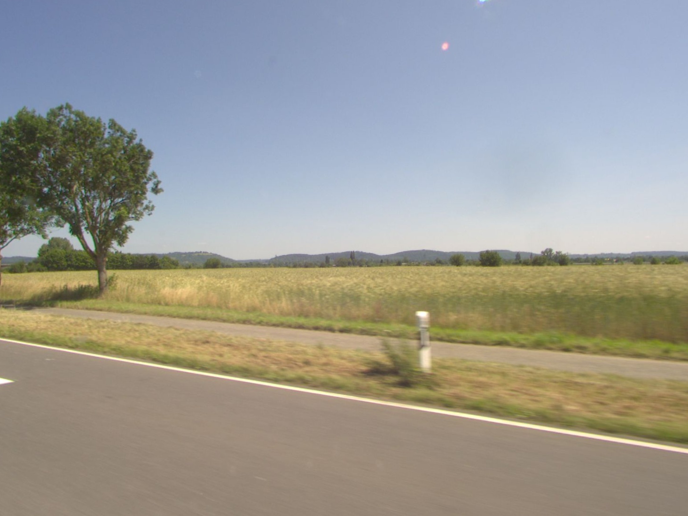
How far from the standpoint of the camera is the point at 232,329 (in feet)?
43.6

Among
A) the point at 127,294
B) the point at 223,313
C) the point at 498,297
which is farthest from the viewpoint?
the point at 127,294

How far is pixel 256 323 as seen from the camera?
1465 cm

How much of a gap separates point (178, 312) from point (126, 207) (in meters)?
8.74

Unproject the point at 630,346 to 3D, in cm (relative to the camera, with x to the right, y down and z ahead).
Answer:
(596, 177, 1001)

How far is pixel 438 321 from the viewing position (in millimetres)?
13753

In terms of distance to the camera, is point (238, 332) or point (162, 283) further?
point (162, 283)

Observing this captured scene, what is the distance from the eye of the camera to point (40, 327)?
37.6 ft

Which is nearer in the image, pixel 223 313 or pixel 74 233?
pixel 223 313

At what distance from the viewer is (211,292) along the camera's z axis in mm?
19701

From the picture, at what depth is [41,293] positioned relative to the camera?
87.2 feet

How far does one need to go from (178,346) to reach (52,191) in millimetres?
17319

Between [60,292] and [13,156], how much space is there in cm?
796

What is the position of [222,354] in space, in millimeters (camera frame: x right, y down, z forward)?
(-2229, 1682, 8223)

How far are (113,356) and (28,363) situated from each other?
134cm

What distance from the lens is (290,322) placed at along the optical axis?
14043mm

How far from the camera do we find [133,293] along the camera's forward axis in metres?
22.7

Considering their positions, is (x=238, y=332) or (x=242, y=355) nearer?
(x=242, y=355)

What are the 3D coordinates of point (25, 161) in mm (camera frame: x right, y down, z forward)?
(-15245, -4446, 21229)

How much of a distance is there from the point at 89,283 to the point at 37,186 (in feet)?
30.0

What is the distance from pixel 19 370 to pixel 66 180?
1769 centimetres

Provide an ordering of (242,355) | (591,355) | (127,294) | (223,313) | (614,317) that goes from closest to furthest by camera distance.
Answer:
(242,355)
(591,355)
(614,317)
(223,313)
(127,294)

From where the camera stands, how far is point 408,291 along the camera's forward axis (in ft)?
48.1
